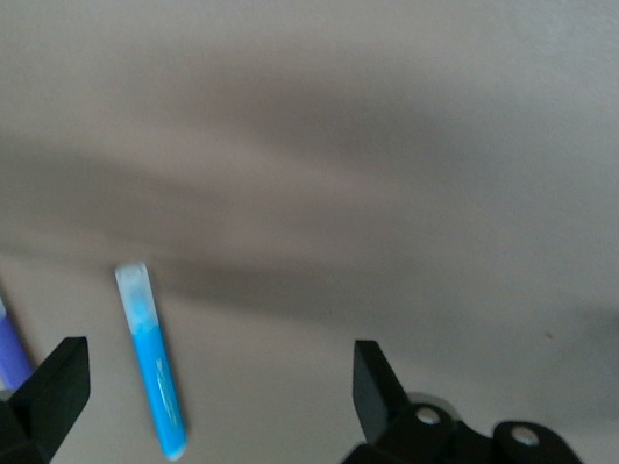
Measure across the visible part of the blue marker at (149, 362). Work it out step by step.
Physical size ≈ 1.6 cm
Edges: (138, 365), (167, 358)
Size in pixels = √((167 - 138)² + (365 - 358)²) = 30 px
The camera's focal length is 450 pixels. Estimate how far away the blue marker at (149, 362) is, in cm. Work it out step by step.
Depth = focal length × physical size / size in pixels = 450 × 1.6 / 30 = 24.0 cm
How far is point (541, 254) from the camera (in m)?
0.23
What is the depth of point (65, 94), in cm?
19.3
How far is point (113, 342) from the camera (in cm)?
24.7
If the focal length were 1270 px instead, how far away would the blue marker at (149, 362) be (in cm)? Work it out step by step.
Depth = focal length × physical size / size in pixels = 1270 × 1.6 / 30 = 67.7 cm
